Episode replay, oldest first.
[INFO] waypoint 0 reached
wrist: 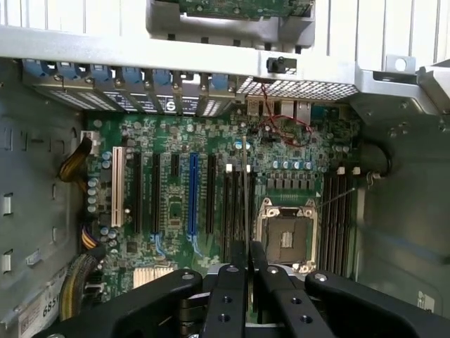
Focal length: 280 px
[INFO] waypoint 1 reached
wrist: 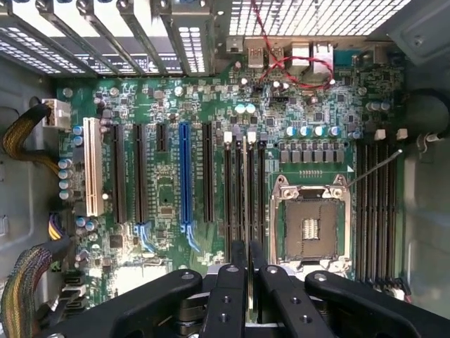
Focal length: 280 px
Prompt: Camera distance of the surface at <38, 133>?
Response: Roughly 23.7 centimeters

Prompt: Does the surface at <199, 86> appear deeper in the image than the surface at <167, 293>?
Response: Yes

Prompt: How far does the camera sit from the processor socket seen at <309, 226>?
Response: Roughly 26.2 centimeters

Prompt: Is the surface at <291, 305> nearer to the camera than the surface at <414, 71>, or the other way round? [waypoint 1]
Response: The surface at <291, 305>

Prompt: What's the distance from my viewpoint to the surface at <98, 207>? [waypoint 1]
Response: Roughly 24.5 centimeters

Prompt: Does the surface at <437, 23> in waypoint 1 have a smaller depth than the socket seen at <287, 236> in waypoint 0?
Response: Yes

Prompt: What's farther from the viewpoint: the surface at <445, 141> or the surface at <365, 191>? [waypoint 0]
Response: The surface at <365, 191>

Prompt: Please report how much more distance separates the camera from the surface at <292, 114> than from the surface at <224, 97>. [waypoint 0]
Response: Roughly 9.4 centimeters

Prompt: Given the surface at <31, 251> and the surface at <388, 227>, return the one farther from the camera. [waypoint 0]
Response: The surface at <388, 227>

